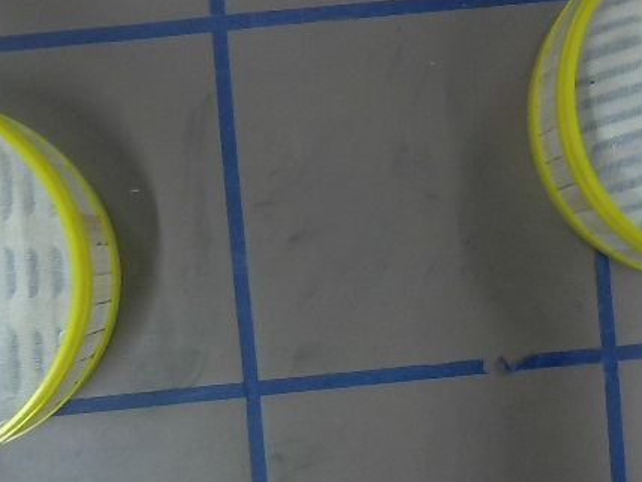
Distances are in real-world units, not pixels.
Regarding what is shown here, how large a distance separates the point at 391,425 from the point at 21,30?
0.351m

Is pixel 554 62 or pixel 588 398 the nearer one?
pixel 554 62

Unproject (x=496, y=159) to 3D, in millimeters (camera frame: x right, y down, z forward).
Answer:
(115, -53, 455)

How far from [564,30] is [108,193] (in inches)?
11.76

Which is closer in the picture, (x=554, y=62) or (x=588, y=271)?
(x=554, y=62)

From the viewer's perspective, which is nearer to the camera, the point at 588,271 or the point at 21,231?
the point at 21,231

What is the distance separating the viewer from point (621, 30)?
43.3cm

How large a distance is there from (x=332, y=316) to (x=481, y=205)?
12.1 centimetres

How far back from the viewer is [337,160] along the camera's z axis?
45.4 cm

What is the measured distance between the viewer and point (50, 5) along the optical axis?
45.4 centimetres

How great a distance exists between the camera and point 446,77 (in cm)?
45.5

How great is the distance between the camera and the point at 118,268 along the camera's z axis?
1.478 ft

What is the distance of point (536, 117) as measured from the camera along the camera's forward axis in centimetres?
43.9

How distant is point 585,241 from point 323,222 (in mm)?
173

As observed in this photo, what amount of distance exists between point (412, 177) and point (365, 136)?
0.040 meters

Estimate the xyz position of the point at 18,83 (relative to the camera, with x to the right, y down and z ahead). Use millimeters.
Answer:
(-195, -102, 453)

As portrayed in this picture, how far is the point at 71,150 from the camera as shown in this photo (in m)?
0.453

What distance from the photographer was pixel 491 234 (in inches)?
17.86

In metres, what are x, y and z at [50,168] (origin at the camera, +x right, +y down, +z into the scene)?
(-0.152, -0.041, 0.392)

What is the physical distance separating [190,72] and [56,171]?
0.110 m

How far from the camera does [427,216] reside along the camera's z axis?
0.453 meters
